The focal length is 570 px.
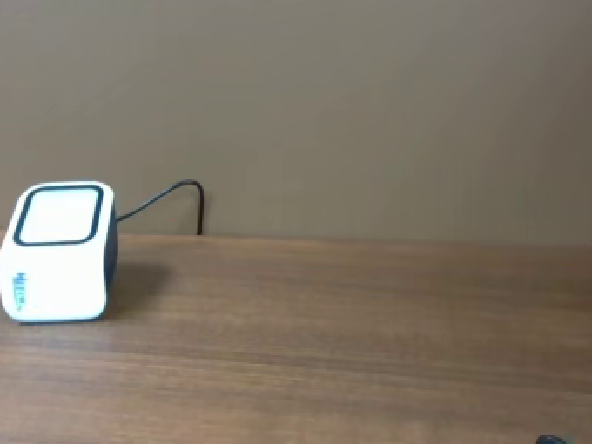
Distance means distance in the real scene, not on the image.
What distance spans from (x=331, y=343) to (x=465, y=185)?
0.832 feet

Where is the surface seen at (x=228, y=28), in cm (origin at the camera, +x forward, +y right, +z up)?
(55.4, -6.6, 18.6)

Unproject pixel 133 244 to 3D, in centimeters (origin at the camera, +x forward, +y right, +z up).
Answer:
(61.2, -18.0, -2.5)

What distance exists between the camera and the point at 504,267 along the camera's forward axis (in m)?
0.576

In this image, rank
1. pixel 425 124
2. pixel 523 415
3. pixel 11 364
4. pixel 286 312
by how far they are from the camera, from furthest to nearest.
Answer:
pixel 425 124
pixel 286 312
pixel 11 364
pixel 523 415

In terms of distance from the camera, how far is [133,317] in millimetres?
475

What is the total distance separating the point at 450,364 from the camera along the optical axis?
425mm

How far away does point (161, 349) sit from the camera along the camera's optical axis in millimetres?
435

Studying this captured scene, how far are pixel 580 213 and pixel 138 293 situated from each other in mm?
458

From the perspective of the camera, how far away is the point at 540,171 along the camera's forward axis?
0.593 meters

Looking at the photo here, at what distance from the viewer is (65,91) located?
58.6 centimetres

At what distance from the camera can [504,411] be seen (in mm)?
378

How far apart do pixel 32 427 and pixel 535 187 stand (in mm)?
515

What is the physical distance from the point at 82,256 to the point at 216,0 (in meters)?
0.274

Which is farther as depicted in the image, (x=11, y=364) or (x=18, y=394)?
(x=11, y=364)

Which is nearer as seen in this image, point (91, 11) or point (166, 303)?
point (166, 303)

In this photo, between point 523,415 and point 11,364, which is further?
point 11,364

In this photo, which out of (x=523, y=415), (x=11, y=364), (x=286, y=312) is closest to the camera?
(x=523, y=415)

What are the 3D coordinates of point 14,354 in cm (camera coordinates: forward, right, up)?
(42.3, -22.1, -10.4)

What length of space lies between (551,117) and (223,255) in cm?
35.1

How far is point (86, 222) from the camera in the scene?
18.97 inches

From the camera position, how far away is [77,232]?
0.471 m

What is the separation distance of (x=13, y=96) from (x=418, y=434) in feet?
1.712
